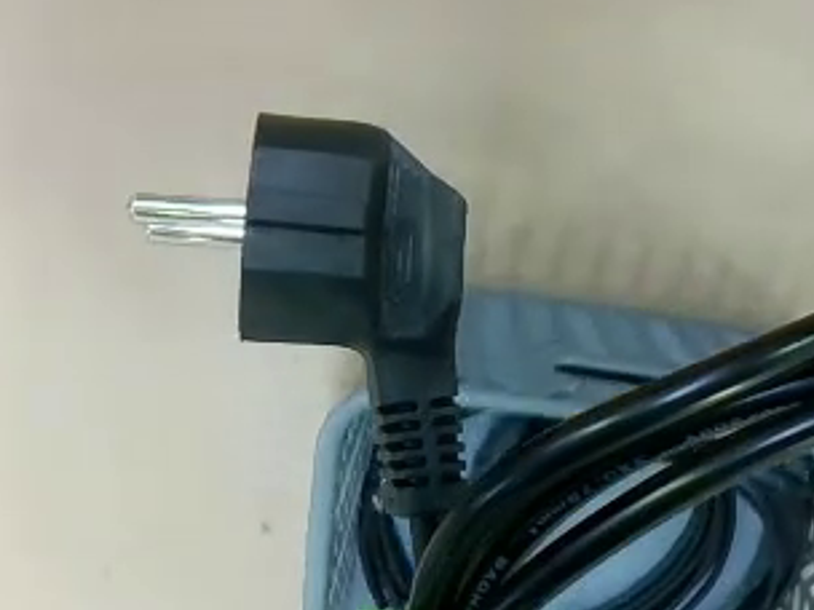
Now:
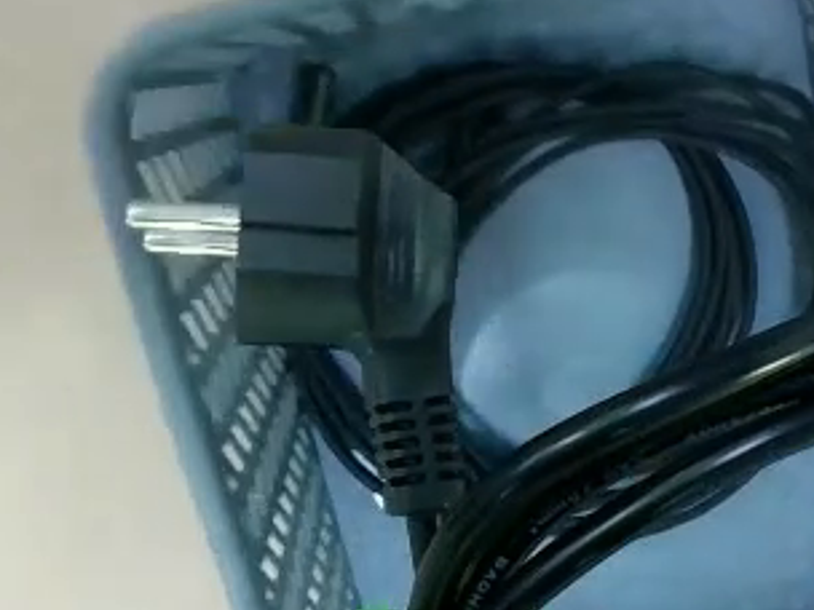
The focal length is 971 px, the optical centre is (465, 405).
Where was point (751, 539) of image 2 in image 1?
out of view
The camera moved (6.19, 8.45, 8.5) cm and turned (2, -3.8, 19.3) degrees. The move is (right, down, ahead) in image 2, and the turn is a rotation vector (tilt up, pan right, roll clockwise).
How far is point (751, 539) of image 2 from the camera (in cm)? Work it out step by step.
In image 1: out of view, so can't triangulate
Depth by eye ~ 38.5 cm
